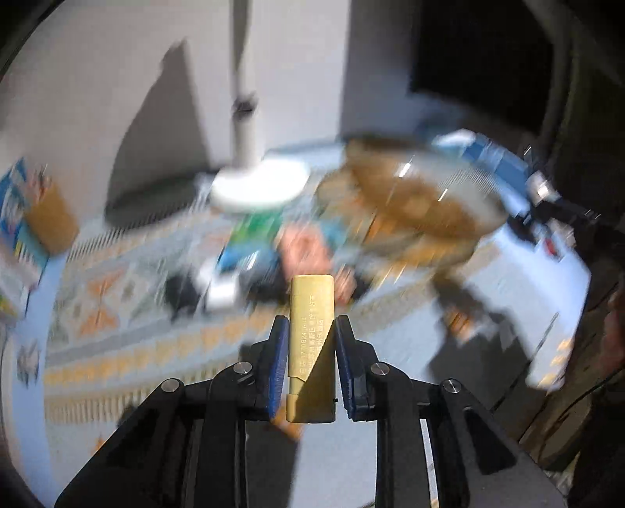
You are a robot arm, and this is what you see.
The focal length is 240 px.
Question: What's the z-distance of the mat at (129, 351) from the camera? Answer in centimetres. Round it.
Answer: 19 cm

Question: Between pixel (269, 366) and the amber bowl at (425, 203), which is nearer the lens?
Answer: pixel (269, 366)

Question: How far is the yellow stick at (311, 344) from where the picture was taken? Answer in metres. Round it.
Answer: 0.11 m

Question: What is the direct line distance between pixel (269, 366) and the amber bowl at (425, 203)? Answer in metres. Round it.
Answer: 0.37 m

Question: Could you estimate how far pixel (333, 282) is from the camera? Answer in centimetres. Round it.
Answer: 13 cm

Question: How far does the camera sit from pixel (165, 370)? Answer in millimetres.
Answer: 180 mm

